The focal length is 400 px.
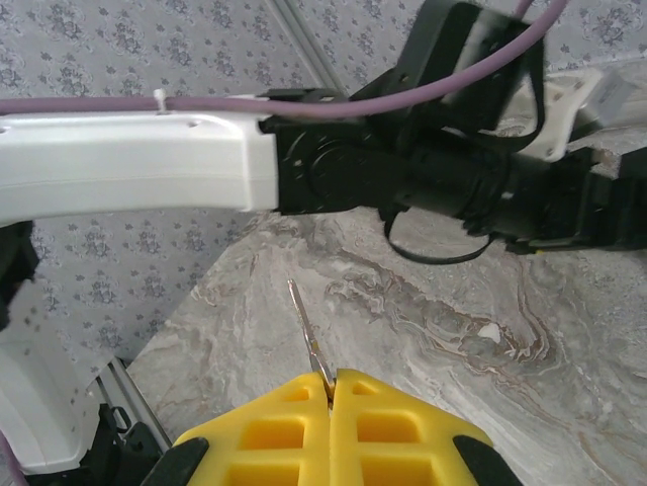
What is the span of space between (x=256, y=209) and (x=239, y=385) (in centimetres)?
34.8

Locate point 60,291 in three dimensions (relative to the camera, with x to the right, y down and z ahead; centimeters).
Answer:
(-44.2, 7.9, 65.3)

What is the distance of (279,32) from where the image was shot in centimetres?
82.5

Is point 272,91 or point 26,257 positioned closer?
point 272,91

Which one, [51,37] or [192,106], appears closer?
[192,106]

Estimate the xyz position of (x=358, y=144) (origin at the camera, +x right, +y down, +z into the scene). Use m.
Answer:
(0.019, -0.055, 0.218)

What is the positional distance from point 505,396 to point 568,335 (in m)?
0.074

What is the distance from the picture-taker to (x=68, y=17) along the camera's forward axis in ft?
1.967

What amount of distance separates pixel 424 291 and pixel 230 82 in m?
0.582

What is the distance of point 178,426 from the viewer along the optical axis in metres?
0.516

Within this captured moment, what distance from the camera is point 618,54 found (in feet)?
1.722

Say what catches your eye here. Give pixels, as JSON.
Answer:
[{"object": "key", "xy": [308, 334]}]

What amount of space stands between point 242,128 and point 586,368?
1.029 ft

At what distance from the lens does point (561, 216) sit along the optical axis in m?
0.252

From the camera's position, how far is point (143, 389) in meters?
0.612

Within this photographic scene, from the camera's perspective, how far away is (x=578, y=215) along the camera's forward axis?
24.0 cm

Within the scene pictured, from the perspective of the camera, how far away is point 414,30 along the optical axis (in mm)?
228

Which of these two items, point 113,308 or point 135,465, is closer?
point 135,465
